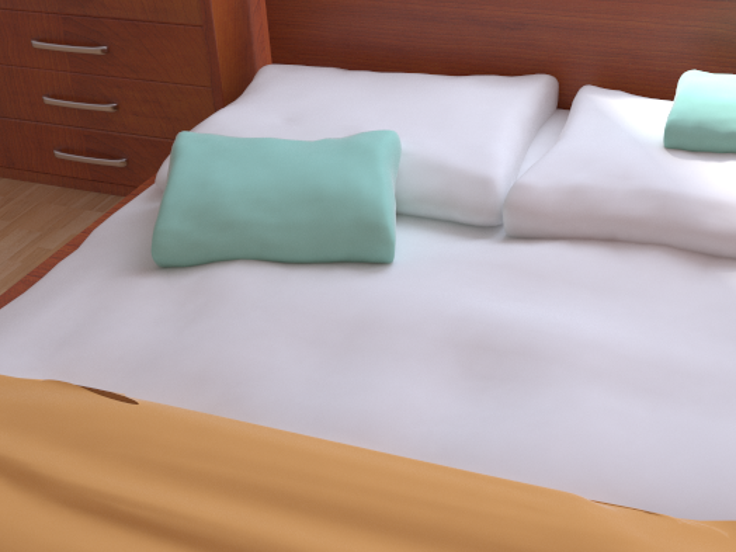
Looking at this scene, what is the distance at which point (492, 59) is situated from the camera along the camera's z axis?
2.64 m

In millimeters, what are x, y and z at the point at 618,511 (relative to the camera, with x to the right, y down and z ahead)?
(294, 276, 1475)

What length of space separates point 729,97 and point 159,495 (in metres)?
1.24

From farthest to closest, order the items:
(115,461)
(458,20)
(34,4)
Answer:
1. (34,4)
2. (458,20)
3. (115,461)

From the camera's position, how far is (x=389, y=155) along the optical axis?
219 cm

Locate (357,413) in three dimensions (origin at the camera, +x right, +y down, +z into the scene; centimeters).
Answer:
(-1, 19, 169)

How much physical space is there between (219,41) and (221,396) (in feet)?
3.85

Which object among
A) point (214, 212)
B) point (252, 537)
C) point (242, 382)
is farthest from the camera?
point (214, 212)

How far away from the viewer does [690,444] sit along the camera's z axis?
5.32 feet

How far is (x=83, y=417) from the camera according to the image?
1695 millimetres

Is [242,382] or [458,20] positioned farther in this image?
[458,20]

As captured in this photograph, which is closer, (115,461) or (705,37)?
(115,461)

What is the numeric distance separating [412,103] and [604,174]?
1.62 ft

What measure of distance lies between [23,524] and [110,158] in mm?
1620

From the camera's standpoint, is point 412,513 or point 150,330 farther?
point 150,330

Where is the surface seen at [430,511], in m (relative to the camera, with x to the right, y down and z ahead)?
(0.07, 0.28, 1.48)

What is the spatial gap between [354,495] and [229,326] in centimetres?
48

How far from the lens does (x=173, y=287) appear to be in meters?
2.03

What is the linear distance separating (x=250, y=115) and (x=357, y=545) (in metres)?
1.18

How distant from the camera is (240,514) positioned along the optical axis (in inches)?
59.3

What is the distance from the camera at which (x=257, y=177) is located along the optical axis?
6.92ft

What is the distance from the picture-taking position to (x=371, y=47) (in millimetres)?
2741

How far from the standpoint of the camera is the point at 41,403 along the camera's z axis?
1737mm
